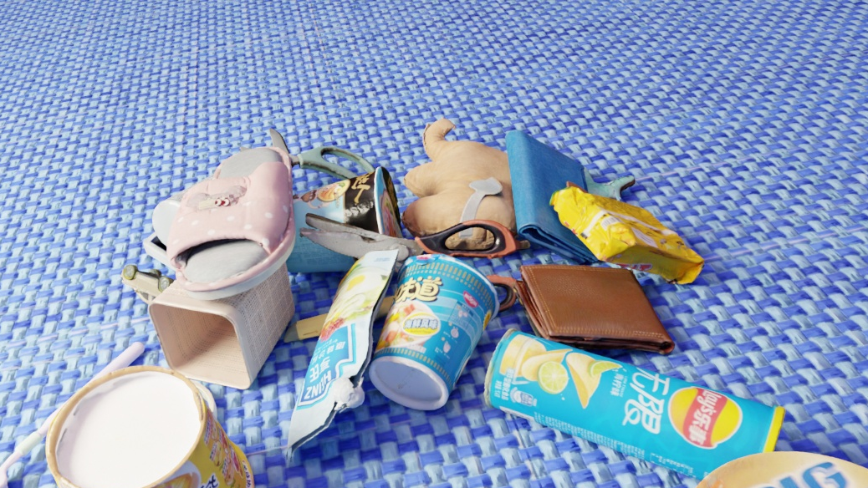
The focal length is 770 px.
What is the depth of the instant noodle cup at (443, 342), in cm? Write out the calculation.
Edge pixels: (465, 262), (395, 402)
True size parallel to the image plane: about 13.5 cm
Size in pixels = sqrt((465 - 395)^2 + (402 - 262)^2) = 157 px
Distance from the camera = focal length * true size / size in pixels = 770 * 13.5 / 157 = 66.2 cm
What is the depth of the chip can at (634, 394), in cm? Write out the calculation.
Edge pixels: (486, 370), (771, 451)
True size parallel to the image plane: about 22.9 cm
Size in pixels = sqrt((771 - 486)^2 + (451 - 370)^2) = 296 px
Distance from the camera = focal length * true size / size in pixels = 770 * 22.9 / 296 = 59.6 cm
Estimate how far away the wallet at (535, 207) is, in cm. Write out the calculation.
Edge pixels: (509, 132), (596, 261)
True size parallel to the image plane: about 16.1 cm
Size in pixels = sqrt((596 - 509)^2 + (261 - 132)^2) = 156 px
Distance from the camera = focal length * true size / size in pixels = 770 * 16.1 / 156 = 79.5 cm
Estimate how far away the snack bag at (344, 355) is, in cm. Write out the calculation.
Edge pixels: (356, 260), (290, 460)
True size parallel to the image plane: about 18.1 cm
Size in pixels = sqrt((356 - 290)^2 + (460 - 260)^2) = 211 px
Distance from the camera = focal length * true size / size in pixels = 770 * 18.1 / 211 = 66.1 cm
